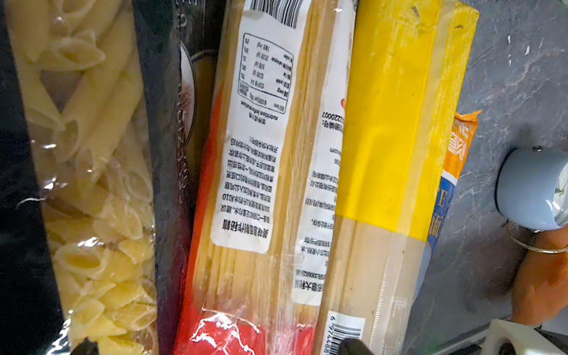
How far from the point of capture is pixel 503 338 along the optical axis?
0.215 meters

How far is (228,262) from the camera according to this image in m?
0.165

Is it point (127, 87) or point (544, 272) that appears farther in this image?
point (544, 272)

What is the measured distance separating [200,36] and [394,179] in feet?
0.431

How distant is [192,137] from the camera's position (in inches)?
7.16

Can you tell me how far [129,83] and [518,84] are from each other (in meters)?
0.470

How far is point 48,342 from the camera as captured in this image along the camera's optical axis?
0.097 meters

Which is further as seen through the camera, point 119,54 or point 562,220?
point 562,220

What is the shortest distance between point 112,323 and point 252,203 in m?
0.076

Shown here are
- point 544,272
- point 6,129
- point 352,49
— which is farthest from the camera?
point 544,272

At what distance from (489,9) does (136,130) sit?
1.283 feet

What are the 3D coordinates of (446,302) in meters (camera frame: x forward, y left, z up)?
(0.463, -0.174, -0.128)

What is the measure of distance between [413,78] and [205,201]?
0.143m

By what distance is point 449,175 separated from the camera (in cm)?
29.2

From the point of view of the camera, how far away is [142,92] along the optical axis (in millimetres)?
112

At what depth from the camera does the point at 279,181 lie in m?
0.180

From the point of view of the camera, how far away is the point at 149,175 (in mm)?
121

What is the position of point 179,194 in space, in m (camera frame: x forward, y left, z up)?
(0.145, 0.042, -0.006)

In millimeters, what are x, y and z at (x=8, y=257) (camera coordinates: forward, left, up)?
(86, 70, -19)

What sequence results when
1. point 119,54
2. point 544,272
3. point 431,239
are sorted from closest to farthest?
point 119,54, point 431,239, point 544,272

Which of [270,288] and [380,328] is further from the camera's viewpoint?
[380,328]

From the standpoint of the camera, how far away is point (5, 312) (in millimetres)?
88

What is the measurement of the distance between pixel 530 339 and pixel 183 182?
0.177 meters
